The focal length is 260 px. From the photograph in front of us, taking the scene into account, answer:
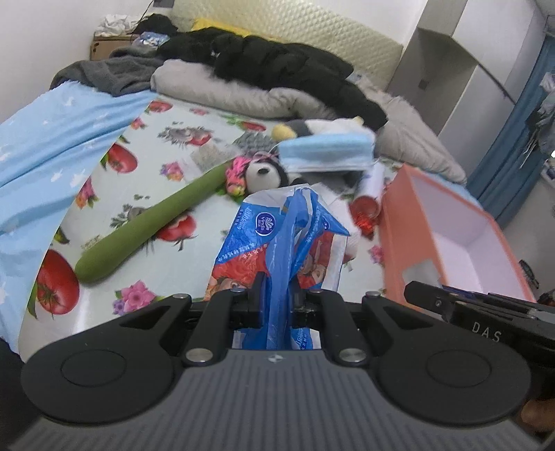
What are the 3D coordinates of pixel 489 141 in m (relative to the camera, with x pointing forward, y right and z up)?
(1.773, 2.036, 0.735)

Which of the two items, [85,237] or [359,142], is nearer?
[85,237]

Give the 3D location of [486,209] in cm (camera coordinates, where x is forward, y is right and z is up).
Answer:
(185.4, 197.2, 8.7)

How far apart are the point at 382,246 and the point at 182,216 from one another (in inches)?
13.82

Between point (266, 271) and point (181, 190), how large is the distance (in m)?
0.266

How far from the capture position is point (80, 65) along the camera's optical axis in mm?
583

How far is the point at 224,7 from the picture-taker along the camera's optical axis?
138.4 cm

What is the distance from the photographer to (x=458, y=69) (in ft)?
4.850

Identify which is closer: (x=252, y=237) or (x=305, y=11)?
(x=252, y=237)

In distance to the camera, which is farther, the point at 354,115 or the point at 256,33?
the point at 256,33

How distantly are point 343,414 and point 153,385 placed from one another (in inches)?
1.59

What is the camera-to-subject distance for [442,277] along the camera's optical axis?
10.05 inches

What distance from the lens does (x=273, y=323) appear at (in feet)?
0.397

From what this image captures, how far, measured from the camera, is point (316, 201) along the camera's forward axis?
6.70 inches

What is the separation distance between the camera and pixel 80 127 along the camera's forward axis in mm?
414

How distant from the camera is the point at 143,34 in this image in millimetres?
1202

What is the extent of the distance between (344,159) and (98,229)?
0.423 meters

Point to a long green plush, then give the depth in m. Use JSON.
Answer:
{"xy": [149, 222], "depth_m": 0.305}

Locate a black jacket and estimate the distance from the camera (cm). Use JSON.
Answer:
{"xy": [278, 59], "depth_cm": 71.9}
